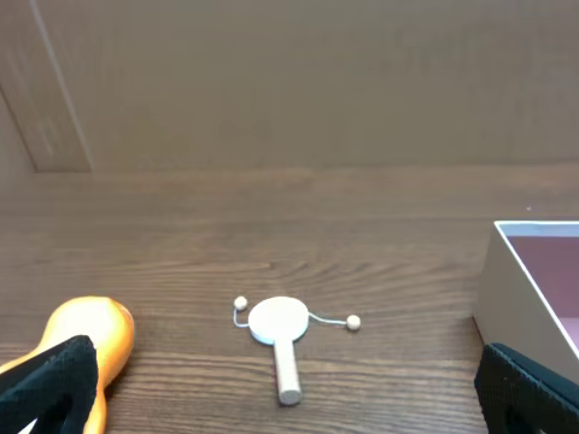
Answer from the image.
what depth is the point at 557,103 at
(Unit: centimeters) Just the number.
50.9
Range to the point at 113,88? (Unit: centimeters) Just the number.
57.6
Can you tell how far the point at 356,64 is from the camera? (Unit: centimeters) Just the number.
51.6
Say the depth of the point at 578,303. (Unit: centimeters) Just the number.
30.2
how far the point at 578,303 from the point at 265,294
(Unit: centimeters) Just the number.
25.5
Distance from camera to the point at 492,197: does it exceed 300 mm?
yes
